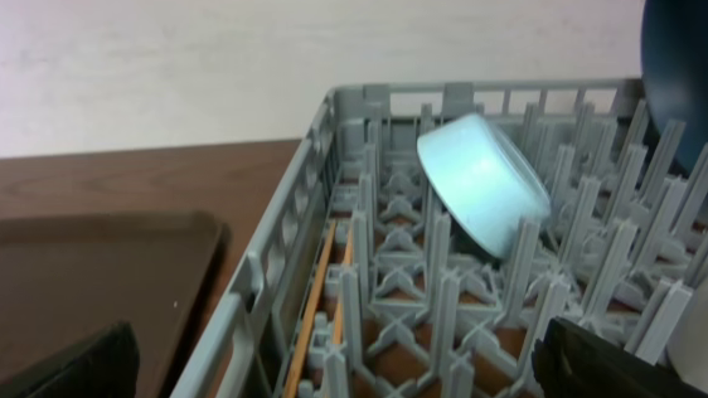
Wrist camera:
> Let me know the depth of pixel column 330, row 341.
around 275 millimetres
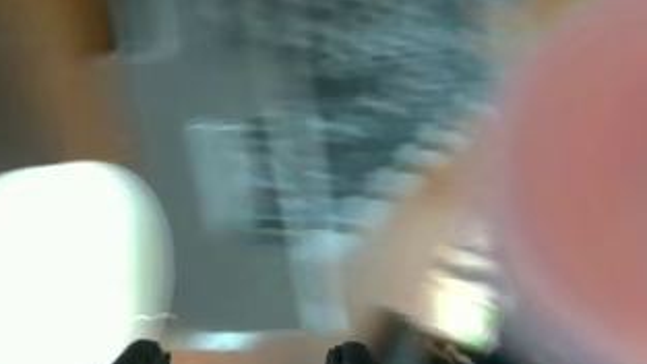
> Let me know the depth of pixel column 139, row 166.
around 333 millimetres
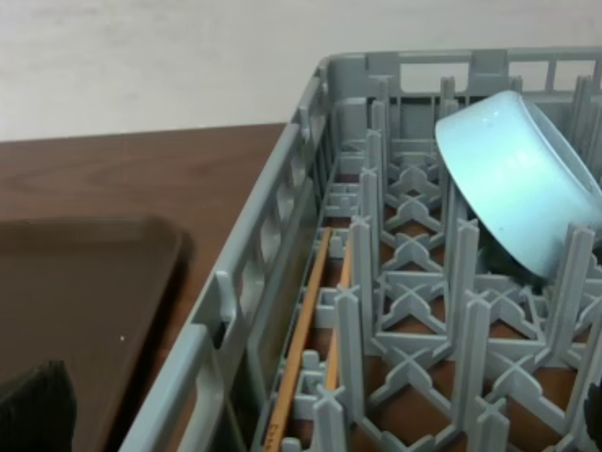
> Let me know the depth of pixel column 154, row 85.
around 594 millimetres
